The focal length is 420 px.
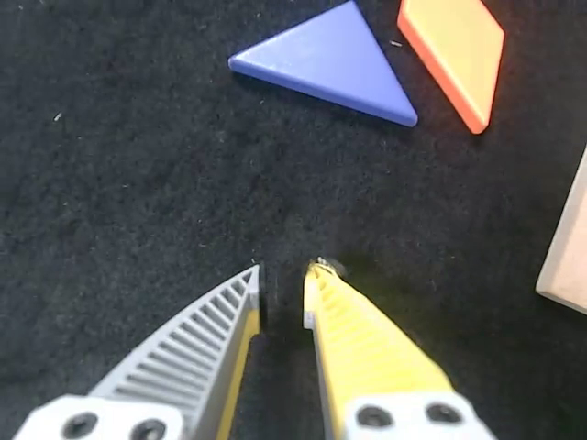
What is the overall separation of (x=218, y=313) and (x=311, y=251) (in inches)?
1.71

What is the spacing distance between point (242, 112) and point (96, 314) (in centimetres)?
8.4

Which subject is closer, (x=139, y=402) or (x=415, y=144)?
(x=139, y=402)

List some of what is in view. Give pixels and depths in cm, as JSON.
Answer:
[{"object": "orange parallelogram", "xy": [454, 51], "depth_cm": 13.5}, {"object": "purple triangle", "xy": [326, 60], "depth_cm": 13.6}]

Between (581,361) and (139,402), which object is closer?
(139,402)

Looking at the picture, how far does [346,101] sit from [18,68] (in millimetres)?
117

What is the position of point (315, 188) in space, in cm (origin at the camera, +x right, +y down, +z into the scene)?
(1.0, -0.9, 14.1)

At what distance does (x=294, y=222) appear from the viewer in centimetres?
14.0

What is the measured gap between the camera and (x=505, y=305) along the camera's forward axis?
0.440ft

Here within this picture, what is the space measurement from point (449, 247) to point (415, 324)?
0.028 metres

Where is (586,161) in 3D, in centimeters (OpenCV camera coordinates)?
(9.8, -1.7, 13.6)

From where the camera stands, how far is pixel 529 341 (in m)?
0.133

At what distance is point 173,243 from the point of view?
140mm

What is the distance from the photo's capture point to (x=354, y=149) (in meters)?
0.142

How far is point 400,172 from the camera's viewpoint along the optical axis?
140mm

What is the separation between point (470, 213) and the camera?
5.42 inches

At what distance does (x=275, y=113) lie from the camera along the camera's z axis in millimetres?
144
